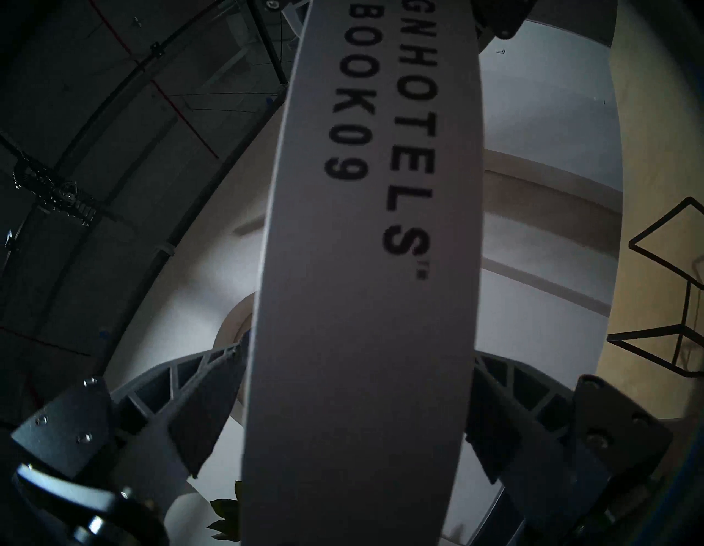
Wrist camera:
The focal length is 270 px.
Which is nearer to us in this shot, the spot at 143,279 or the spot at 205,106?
The spot at 143,279
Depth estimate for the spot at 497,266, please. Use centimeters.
About 147 cm
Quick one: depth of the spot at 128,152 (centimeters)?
About 232 cm
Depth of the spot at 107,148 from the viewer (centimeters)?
About 210 cm
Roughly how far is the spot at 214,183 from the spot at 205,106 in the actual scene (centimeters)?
About 161 cm
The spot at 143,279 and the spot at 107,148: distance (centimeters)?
About 141 cm
